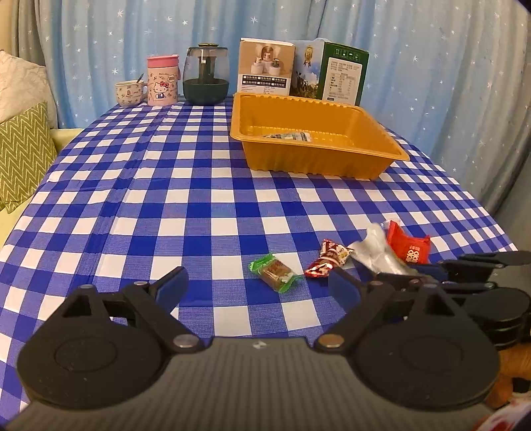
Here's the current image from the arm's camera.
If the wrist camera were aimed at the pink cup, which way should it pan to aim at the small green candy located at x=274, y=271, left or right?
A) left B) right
B
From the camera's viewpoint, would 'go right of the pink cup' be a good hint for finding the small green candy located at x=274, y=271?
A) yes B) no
A
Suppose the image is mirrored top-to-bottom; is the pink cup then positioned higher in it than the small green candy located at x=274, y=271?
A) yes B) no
B
